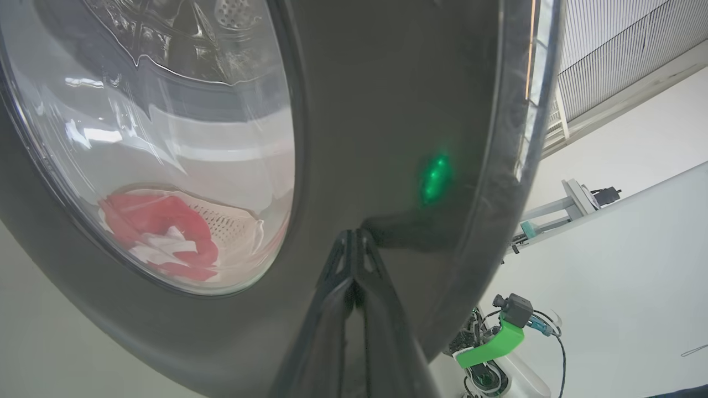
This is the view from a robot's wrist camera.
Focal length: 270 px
1. Give me the depth of the point at (89, 372). Roughly is fine. Reply in plain English.
The point at (89, 372) is at a depth of 43 cm.
